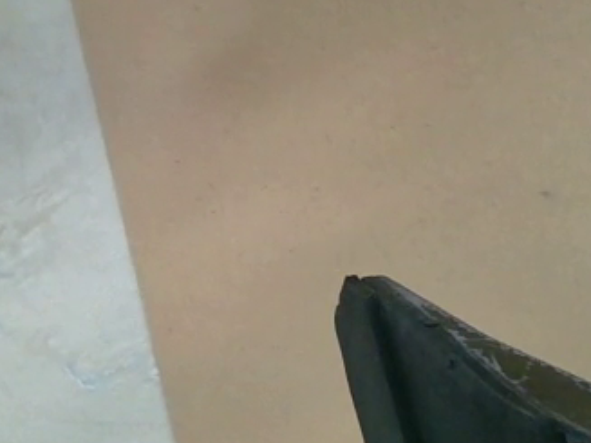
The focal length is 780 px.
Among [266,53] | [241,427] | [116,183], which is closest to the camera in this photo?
[266,53]

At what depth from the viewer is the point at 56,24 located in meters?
0.277

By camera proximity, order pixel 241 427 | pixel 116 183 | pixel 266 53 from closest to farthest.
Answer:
pixel 266 53, pixel 116 183, pixel 241 427

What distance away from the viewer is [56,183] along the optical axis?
0.973 feet

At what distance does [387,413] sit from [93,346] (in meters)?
0.203

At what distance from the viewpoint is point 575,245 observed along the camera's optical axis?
0.933 feet

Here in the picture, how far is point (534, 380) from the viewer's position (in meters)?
0.100

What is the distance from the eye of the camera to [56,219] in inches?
11.87

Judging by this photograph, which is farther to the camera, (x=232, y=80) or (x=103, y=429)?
(x=103, y=429)

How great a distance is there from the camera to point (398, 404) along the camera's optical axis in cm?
13.6

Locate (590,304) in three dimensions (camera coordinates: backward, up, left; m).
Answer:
(-0.291, -0.028, -0.099)

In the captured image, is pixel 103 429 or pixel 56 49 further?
pixel 103 429

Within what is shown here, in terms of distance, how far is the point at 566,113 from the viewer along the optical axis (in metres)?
0.271

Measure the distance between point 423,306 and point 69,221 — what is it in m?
0.204

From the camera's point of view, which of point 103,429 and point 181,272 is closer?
point 181,272

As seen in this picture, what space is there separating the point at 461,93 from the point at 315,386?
124mm

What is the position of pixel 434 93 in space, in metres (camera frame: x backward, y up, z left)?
(-0.273, 0.044, -0.046)

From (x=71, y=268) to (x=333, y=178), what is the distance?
0.366 feet

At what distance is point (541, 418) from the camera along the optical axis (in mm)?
87

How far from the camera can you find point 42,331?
31.8 cm

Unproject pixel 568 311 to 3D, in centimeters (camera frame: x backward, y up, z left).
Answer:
(-29.2, -3.1, -9.3)

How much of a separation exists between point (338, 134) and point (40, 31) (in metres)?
0.118

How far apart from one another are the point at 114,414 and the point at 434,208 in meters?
0.156
